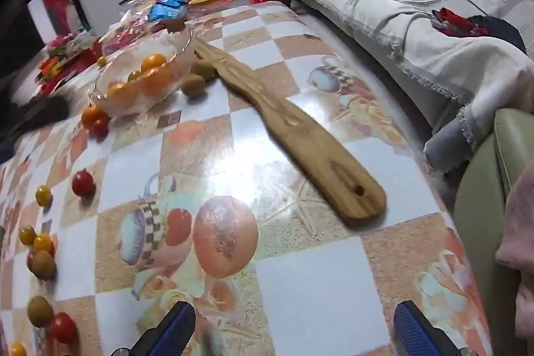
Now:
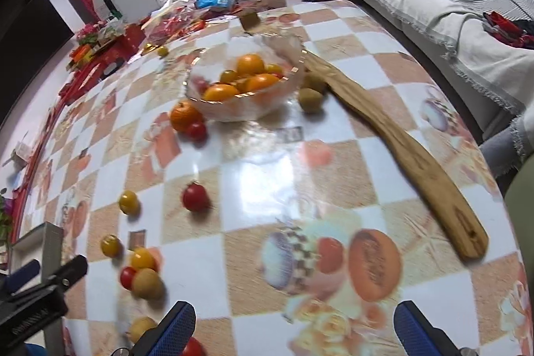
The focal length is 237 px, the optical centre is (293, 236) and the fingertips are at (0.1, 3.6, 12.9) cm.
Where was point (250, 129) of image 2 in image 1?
[140, 120]
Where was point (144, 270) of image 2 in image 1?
[41, 251]
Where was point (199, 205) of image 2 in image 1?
[85, 191]
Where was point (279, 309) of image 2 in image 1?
[130, 285]
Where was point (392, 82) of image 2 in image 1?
[284, 58]
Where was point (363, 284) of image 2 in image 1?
[209, 257]
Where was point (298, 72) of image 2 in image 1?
[179, 59]
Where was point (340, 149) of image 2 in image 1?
[210, 124]
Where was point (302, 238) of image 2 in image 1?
[154, 212]
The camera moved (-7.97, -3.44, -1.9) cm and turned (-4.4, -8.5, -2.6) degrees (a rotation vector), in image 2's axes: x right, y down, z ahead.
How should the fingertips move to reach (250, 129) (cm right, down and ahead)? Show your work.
Match in image 1: (140, 120)
Lens distortion: too large to triangulate
Depth ≈ 21.1 cm
Right of the camera ≈ -4.2 cm
Down from the camera ≈ -10.3 cm
From the fingertips = (right, down, depth) - fingertips = (-4.2, -10.3, 21.1) - (0.1, 3.6, 12.9) = (-4.3, -13.9, 8.2) cm
Between the fingers? no
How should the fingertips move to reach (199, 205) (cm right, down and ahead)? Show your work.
Match in image 1: (85, 191)
Lens distortion: too large to triangulate
Depth ≈ 18.2 cm
Right of the camera ≈ -7.7 cm
Down from the camera ≈ -2.5 cm
From the fingertips = (right, down, depth) - fingertips = (-7.7, -2.5, 18.2) - (0.1, 3.6, 12.9) = (-7.8, -6.1, 5.3) cm
Between the fingers? no
